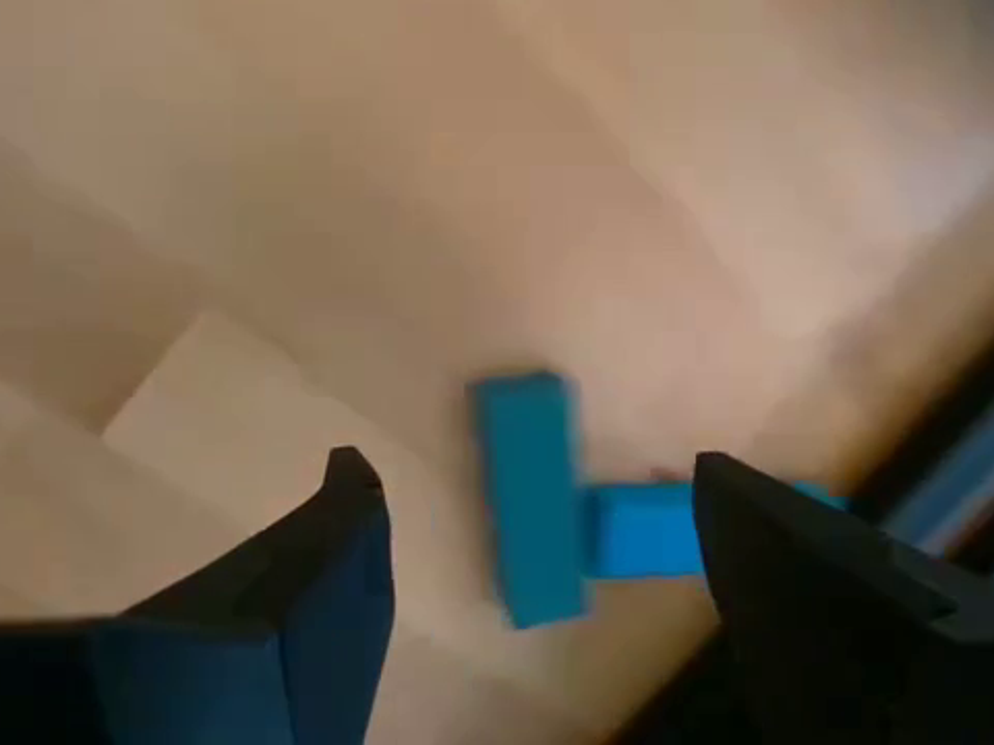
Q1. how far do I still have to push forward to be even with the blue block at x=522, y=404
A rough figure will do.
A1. Still 7 centimetres.

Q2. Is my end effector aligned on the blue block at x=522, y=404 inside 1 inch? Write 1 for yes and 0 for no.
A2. 1

